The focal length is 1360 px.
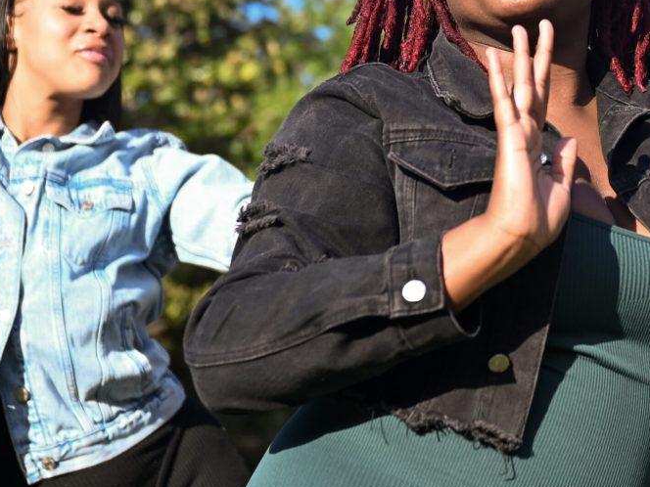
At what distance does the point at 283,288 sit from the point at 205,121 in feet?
29.1

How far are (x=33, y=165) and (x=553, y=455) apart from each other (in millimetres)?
1700

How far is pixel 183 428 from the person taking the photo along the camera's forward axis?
2888mm

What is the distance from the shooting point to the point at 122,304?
9.41ft

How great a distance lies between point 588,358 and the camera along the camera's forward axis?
1729 mm

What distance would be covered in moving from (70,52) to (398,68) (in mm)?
1317

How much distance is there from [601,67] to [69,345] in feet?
4.20

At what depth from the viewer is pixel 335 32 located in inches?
603

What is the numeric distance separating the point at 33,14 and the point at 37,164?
1.40 feet

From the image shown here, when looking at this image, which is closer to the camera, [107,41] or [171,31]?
[107,41]

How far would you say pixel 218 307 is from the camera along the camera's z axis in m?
1.63

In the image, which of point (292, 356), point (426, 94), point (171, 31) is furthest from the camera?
point (171, 31)

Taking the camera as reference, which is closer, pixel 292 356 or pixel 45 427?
pixel 292 356

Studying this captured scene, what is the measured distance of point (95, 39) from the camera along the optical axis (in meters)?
3.19

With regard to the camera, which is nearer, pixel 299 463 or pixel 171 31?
pixel 299 463

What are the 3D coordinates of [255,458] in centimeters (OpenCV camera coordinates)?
(-70, 217, 1380)

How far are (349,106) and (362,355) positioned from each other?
0.40m

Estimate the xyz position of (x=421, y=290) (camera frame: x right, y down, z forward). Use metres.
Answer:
(0.11, 0.05, 1.53)

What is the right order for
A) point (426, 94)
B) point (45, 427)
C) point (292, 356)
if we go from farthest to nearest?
point (45, 427) > point (426, 94) > point (292, 356)

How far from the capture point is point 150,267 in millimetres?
3058

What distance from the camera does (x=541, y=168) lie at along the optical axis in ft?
5.43

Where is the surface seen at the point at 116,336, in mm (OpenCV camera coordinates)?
(-438, 197, 2852)

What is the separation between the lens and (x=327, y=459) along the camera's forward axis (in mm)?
1722
